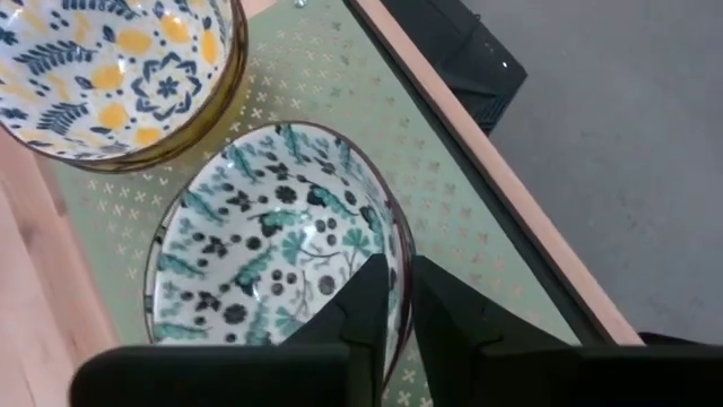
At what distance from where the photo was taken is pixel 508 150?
1012 millimetres

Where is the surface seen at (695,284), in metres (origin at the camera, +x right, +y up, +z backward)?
(0.834, -0.195, -0.914)

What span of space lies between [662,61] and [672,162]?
0.294 metres

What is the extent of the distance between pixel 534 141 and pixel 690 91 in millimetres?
452

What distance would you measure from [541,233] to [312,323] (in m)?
0.285

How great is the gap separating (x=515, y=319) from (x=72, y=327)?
43.0 cm

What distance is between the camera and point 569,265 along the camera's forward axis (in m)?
0.301

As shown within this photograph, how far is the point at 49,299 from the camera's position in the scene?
359mm

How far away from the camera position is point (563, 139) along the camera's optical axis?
1008mm

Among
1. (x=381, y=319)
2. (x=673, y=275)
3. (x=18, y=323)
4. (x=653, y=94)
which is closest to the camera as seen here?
(x=381, y=319)

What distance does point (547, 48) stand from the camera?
1061 millimetres

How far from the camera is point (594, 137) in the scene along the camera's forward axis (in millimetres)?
1003

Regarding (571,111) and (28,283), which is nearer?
(28,283)

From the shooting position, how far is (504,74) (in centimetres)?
63.8

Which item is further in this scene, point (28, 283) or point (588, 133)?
point (588, 133)

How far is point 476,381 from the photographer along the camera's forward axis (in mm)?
60

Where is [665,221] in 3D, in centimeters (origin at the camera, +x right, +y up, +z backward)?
(79.0, -3.7, -94.9)
